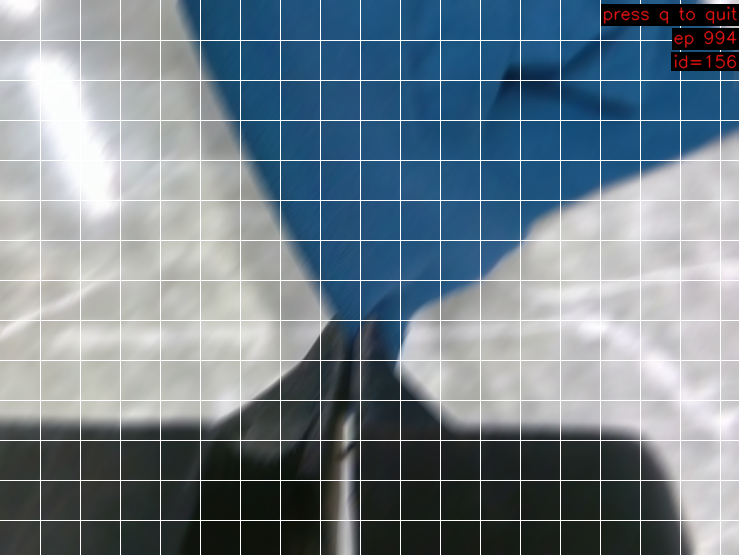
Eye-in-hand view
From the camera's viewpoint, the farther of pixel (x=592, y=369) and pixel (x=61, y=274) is pixel (x=592, y=369).
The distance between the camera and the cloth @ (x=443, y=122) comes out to 11.6 inches.
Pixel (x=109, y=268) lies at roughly 12.5 inches from the camera.
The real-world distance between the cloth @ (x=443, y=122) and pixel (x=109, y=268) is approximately 8.5 inches.
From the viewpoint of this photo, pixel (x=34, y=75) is 11.8 inches away.
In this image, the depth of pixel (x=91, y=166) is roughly 12.2 inches.
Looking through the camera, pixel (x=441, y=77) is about 11.6 inches away.
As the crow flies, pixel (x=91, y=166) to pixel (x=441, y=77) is 8.3 inches.
